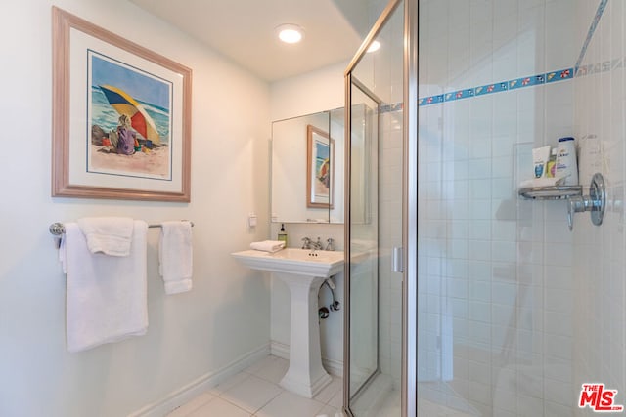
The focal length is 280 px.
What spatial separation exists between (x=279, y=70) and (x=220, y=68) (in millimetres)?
463

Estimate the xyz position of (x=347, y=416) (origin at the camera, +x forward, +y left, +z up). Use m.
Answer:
(1.58, -0.20, -1.17)

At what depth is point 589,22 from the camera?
109 centimetres

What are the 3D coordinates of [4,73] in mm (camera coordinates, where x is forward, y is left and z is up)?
(1095, 1200, 525)

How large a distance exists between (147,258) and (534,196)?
2.01 metres

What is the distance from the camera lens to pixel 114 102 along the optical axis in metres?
1.41

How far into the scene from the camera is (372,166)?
167 cm

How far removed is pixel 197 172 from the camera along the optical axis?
183 cm

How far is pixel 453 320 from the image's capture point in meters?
1.57

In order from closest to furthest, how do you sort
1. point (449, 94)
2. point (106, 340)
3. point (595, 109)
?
point (595, 109), point (106, 340), point (449, 94)

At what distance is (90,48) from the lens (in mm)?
1316

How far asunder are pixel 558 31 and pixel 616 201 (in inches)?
38.5

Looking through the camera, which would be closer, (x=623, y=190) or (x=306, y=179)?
(x=623, y=190)

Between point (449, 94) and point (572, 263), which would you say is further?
point (449, 94)

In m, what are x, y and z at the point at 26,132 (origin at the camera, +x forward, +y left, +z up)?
(1.15, 1.17, 0.31)

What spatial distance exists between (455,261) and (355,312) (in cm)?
65

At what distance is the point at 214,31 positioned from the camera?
1735 millimetres

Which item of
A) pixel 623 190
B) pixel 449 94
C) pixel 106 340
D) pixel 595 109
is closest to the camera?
pixel 623 190

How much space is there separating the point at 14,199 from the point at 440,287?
6.70ft

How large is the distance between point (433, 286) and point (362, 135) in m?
1.00

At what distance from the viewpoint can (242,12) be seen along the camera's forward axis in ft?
5.10

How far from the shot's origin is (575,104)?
1271mm

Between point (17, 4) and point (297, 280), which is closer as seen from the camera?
point (17, 4)
